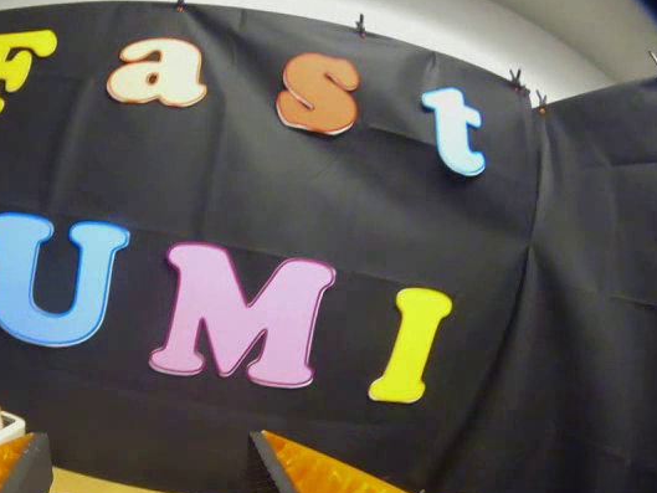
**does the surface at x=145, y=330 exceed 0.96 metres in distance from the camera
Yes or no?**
No

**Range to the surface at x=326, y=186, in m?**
0.893

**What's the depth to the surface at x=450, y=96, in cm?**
101.7

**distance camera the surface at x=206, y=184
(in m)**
0.832

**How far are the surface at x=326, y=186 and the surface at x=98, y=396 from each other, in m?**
0.734

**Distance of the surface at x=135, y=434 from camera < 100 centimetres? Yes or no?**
Yes

